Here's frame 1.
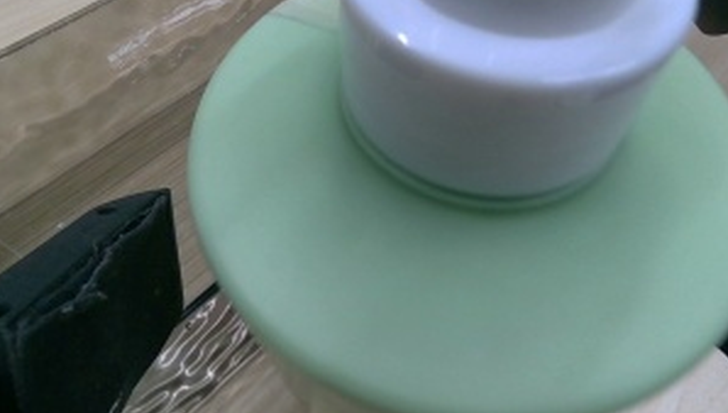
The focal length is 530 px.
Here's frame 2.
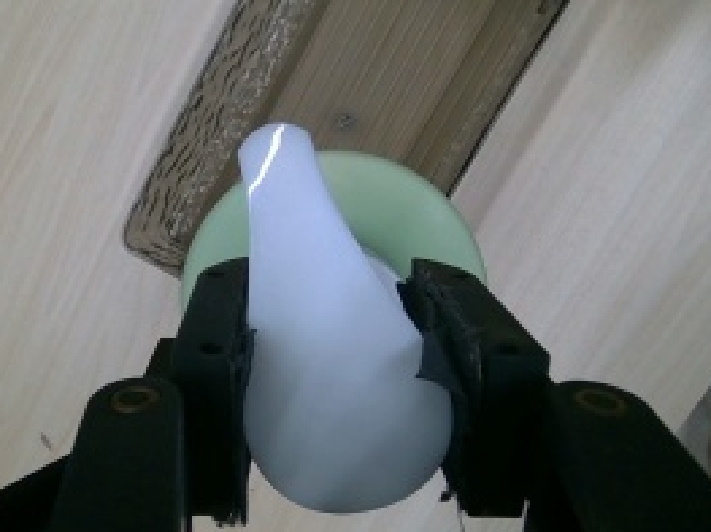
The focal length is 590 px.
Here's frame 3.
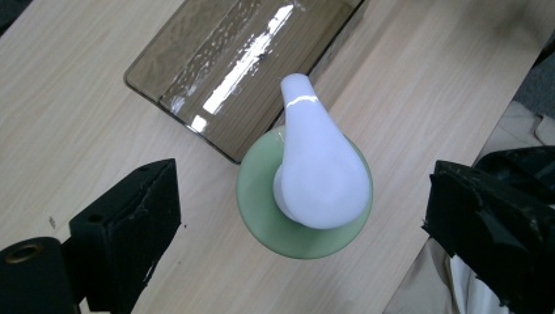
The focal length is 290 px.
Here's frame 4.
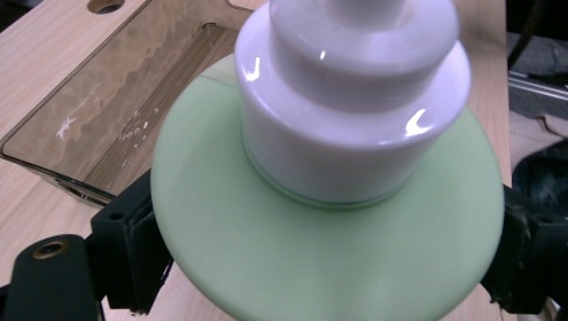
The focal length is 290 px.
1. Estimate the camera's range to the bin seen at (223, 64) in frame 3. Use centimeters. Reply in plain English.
It's about 36.4 centimeters away.
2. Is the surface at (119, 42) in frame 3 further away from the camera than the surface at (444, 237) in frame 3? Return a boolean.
True
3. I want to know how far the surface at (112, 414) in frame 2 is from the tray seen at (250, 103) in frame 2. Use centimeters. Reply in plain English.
roughly 34.8 centimeters
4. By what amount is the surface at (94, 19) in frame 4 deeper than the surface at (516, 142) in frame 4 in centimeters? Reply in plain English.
About 6.1 centimeters further away.
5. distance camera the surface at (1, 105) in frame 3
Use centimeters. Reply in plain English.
Maybe 36.4 centimeters.
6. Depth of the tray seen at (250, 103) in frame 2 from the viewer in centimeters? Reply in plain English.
Estimated at 38.9 centimeters.
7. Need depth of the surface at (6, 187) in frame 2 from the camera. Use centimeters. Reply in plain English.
It's 40.2 centimeters away.
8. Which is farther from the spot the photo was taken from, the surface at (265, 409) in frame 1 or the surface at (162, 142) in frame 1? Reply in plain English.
My answer is the surface at (162, 142) in frame 1.
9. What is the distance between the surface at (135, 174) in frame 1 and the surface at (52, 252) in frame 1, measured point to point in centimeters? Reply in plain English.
Roughly 22.8 centimeters in a straight line.
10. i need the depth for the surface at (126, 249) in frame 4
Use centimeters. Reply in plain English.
It's about 6.3 centimeters away.
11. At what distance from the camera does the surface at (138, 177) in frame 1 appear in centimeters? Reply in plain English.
About 28.7 centimeters from the camera.
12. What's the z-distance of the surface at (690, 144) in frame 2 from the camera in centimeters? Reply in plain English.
Approximately 39.3 centimeters.
